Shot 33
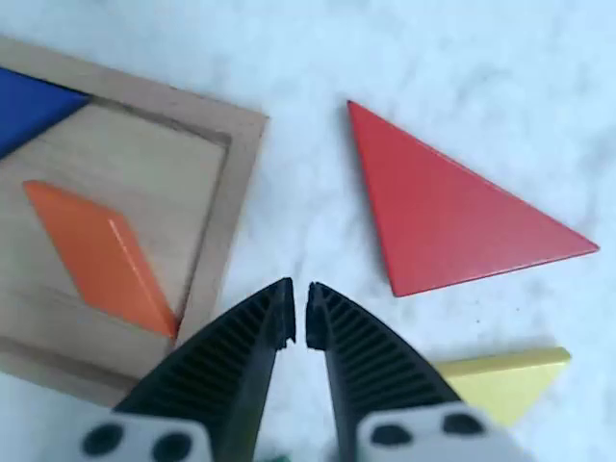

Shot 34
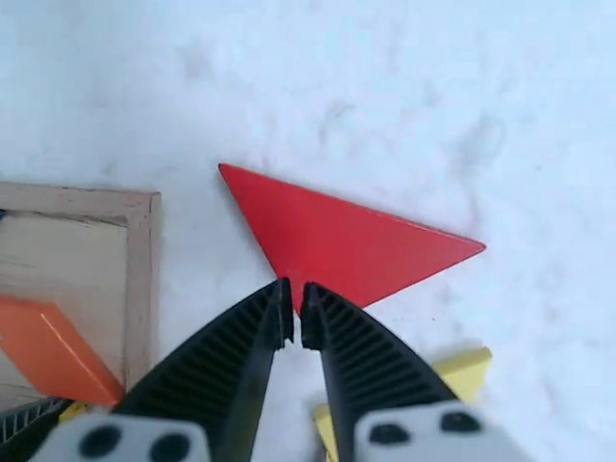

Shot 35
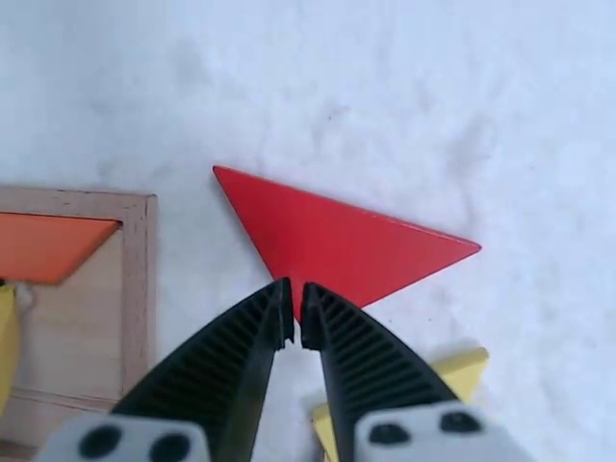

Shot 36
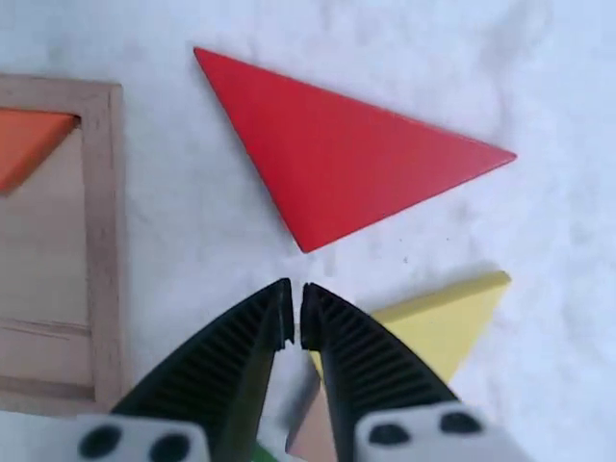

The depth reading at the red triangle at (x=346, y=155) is 12.3 cm.
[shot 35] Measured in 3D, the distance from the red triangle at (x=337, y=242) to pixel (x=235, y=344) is 5.8 cm.
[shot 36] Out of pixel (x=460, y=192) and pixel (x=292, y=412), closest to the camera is pixel (x=460, y=192).
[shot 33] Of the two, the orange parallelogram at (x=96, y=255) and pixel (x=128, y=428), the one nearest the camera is pixel (x=128, y=428).
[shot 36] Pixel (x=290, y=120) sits 12.1 cm from the camera.
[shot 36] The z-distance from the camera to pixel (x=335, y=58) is 12.3 cm.
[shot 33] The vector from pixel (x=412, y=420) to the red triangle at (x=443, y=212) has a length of 8.0 cm.
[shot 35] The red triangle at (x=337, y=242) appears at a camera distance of 14.7 cm.
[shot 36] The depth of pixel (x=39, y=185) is 13.9 cm.
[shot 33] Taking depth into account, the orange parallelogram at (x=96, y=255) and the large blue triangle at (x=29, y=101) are 5.5 cm apart.
